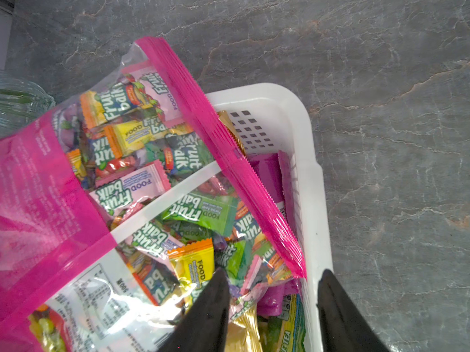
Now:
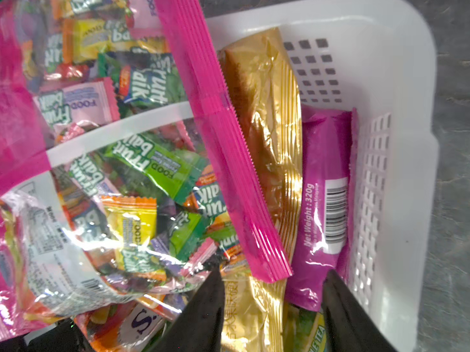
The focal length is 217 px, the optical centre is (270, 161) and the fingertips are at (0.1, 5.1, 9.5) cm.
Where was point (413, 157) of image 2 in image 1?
[310, 179]
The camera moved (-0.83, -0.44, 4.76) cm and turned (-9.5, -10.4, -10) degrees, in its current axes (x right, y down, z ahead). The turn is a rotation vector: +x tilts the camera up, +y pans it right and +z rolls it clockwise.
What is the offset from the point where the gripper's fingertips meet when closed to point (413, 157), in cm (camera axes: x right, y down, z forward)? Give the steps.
In image 1: (310, 179)
Lens distortion: small
With the camera's turn undone = (310, 179) rotated by (9.5, 10.4, 10) degrees = (352, 154)
Disparity in x = 352 - 413 = -61 px
Pixels from centre = 352 - 270 = 82 px
Depth = (focal length * move right - pixels from centre * move ahead) / disparity = (217 * (-0.83) - 82 * 4.76) / (-61) = (-180.11 - 390.32) / (-61) = -570.43 / (-61) = 9.4 cm
Right of the camera = (x - centre x) * depth / focal length = (413 - 270) * 9.4 / 217 = 6.2 cm
Down from the camera = (y - centre y) * depth / focal length = (157 - 161) * 9.4 / 217 = -0.2 cm
From the fingertips = (right, down, depth) - fingertips = (6.2, -0.2, 9.4) - (0.1, 5.1, 9.5) = (6.1, -5.3, -0.1) cm
Between the fingers? no
